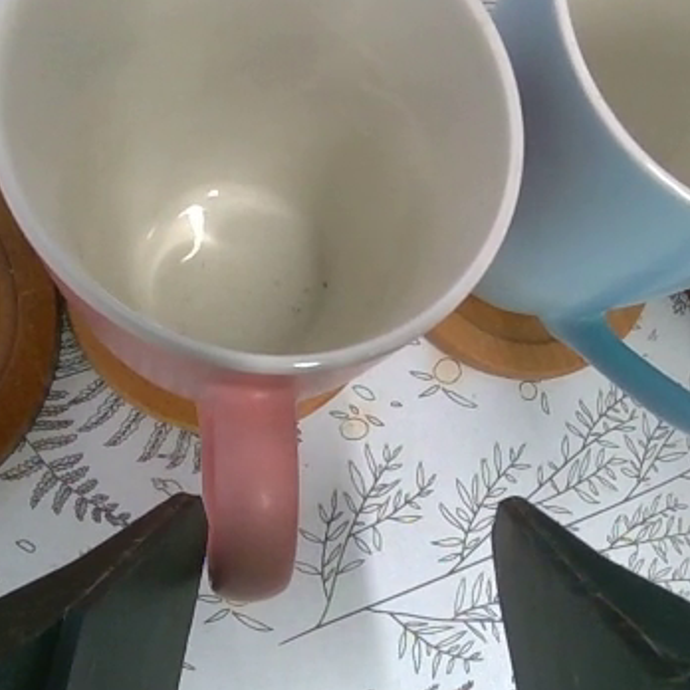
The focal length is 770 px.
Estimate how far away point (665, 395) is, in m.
0.173
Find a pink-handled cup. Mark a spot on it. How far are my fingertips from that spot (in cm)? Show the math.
Where the fingertips would meet: pixel (346, 513), depth ≈ 14.9 cm
Pink-handled cup: pixel (256, 143), depth ≈ 18.5 cm
Forward = object depth - fingertip depth = 18.5 - 14.9 = 3.6 cm
Right of the fingertips ≈ -2.3 cm
Down from the fingertips ≈ -8.4 cm
Total distance = sqrt(forward^2 + right^2 + down^2) = sqrt(3.6^2 + (-2.3)^2 + (-8.4)^2) = 9.4 cm
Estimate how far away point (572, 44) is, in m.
0.125
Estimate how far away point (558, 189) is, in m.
0.146
